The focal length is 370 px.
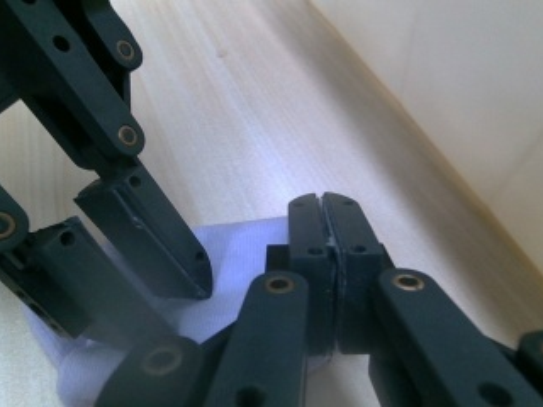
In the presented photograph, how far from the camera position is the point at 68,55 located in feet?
0.26

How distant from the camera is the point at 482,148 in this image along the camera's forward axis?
0.386 feet

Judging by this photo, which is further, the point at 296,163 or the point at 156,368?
the point at 296,163

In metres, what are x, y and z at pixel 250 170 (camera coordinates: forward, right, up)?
(0.152, -0.008, 0.014)

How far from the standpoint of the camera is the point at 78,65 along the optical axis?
0.269 feet

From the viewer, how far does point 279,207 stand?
141 millimetres

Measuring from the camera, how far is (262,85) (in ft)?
0.58

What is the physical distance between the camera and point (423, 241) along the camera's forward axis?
0.422 feet

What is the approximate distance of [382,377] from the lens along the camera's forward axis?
0.07 metres

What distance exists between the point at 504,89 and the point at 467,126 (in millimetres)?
23

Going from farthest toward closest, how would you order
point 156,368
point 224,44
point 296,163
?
point 224,44
point 296,163
point 156,368

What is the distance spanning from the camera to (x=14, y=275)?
0.243 ft

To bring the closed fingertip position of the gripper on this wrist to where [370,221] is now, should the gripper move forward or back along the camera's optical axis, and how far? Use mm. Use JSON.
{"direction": "forward", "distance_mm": 23}

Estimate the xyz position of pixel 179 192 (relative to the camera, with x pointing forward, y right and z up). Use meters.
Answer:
(0.149, -0.037, 0.004)

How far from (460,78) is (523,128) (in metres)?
0.03

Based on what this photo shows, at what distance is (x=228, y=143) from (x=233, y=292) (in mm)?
81

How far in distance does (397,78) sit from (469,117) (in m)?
0.04

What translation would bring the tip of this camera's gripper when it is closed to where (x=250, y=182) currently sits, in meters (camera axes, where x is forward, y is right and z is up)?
(0.037, -0.022, 0.015)

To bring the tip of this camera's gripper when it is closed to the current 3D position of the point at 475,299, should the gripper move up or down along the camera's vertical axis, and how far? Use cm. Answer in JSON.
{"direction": "down", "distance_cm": 2.5}

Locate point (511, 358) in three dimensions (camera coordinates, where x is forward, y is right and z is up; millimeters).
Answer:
(53, 35, -23)

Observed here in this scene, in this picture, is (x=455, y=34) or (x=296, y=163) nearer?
(x=455, y=34)

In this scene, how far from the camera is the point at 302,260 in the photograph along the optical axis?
0.07 metres

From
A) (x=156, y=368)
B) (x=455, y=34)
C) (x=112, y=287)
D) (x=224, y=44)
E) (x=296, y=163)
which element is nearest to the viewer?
(x=156, y=368)

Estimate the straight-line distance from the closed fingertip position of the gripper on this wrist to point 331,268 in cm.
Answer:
4.2

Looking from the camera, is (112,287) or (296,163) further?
(296,163)

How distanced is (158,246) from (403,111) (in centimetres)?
12.0
